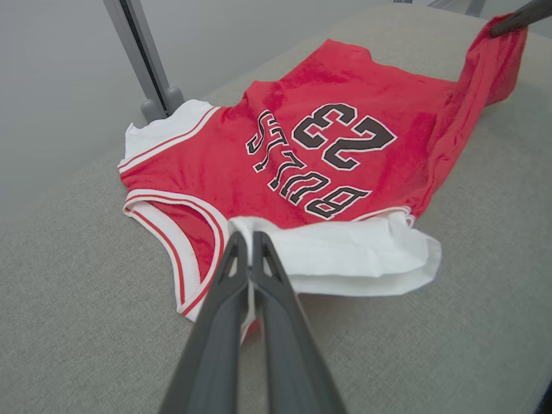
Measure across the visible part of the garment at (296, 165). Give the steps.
True size ≈ 42.2 cm
Endpoints: (143, 225), (515, 80)
Size in pixels = √((515 − 143)² + (225 − 80)²) = 399 px
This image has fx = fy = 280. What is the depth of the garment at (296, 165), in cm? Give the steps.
Distance = focal length × true size ÷ size in pixels = 280 × 42.2 ÷ 399 = 29.6 cm
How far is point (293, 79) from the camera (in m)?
0.385
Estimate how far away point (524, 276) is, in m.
0.223
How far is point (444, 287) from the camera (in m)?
0.223
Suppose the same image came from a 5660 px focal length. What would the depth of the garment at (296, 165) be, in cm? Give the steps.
Distance = focal length × true size ÷ size in pixels = 5660 × 42.2 ÷ 399 = 598.6 cm
